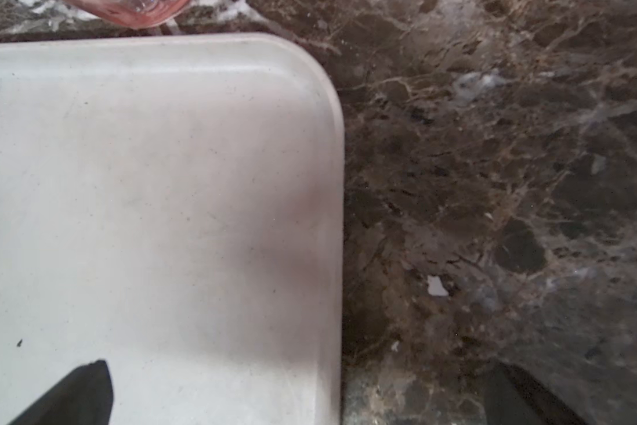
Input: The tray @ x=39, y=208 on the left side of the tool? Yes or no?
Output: yes
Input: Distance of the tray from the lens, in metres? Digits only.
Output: 0.164
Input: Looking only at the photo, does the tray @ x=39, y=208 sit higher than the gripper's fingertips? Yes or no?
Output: yes
